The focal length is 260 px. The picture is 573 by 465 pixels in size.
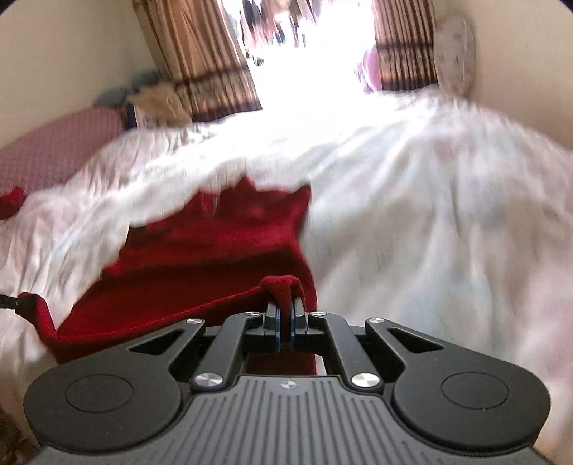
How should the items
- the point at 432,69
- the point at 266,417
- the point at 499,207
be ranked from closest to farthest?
the point at 266,417 < the point at 499,207 < the point at 432,69

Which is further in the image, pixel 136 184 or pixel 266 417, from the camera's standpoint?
pixel 136 184

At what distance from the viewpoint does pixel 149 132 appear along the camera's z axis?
4.204 feet

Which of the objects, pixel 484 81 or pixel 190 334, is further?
pixel 484 81

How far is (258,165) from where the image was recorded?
0.644m

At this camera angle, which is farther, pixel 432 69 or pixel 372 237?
pixel 432 69

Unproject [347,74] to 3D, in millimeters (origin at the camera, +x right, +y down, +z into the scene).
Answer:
(633, -1663, 2218)

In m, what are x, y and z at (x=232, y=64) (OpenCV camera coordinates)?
(-0.363, -1.273, 1.592)

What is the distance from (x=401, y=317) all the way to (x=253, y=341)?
15.8 centimetres

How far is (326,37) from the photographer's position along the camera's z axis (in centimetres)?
201.0

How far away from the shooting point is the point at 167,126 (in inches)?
65.95

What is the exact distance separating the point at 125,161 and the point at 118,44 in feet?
4.685

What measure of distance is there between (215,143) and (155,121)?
3.287ft

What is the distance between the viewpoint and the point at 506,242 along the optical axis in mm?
237

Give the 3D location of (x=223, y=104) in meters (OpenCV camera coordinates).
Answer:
(-0.437, -1.008, 1.738)

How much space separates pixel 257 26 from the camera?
1.907 m

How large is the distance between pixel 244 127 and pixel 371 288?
110.1 cm

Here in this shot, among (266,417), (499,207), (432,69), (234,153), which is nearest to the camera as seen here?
(266,417)

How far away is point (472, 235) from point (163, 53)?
2257mm

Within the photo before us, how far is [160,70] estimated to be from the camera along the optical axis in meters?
1.685

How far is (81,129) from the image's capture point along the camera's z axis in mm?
1154

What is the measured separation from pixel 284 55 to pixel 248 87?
942 millimetres

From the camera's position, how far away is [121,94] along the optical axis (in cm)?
158.7
